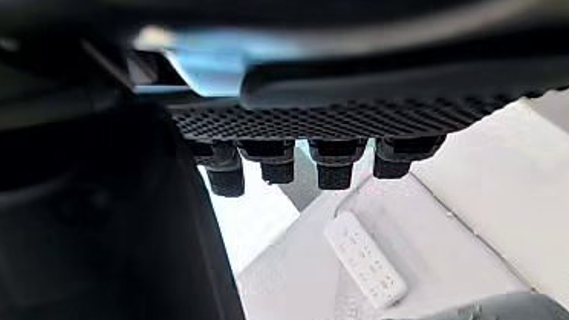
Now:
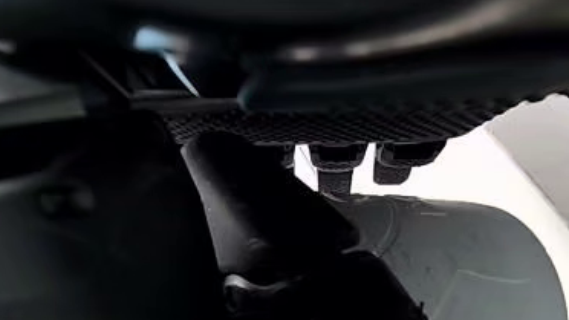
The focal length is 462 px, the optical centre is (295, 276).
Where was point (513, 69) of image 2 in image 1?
on the gripper
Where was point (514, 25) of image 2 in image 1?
on the gripper
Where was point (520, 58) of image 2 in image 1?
on the gripper
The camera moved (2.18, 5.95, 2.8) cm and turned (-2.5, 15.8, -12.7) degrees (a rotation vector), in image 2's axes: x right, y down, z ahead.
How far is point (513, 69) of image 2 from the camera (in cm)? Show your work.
Match in image 1: it moves with the camera, so can't triangulate
Depth by eye ≈ 5.7 cm
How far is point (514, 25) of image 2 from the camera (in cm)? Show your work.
Match in image 1: it moves with the camera, so can't triangulate
Depth by eye ≈ 5.2 cm
